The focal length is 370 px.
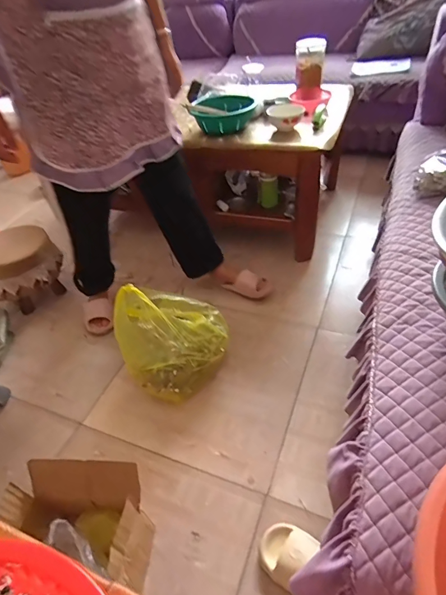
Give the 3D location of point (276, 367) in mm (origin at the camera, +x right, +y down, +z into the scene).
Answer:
(173, 226, 1190)

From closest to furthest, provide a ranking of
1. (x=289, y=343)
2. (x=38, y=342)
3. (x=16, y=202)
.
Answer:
(x=289, y=343) → (x=38, y=342) → (x=16, y=202)

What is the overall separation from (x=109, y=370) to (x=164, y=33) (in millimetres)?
1024

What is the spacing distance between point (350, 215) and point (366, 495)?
151.2cm

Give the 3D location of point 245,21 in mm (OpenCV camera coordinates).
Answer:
(144, -1764, 2369)

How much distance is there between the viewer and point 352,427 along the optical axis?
2.173 ft

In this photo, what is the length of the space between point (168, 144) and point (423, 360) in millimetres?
886

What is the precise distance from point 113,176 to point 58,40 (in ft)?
1.01

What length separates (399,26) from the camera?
6.141 ft

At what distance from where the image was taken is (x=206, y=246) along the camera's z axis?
1357mm

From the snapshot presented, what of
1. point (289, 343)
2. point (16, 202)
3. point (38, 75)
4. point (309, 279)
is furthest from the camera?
point (16, 202)

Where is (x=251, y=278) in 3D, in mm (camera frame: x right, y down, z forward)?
(113, -74, 1464)

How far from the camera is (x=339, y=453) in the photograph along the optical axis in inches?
25.50

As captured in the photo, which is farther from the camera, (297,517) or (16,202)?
(16,202)

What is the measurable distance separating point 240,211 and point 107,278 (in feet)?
2.14

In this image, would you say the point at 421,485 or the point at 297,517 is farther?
the point at 297,517

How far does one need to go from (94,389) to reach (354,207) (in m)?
1.46

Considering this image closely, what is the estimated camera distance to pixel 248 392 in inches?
45.30

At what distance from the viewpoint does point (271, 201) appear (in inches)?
61.28

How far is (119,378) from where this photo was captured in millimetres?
1231

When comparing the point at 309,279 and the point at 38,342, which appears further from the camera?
the point at 309,279

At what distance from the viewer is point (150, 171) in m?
1.18

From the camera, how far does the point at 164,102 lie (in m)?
1.02
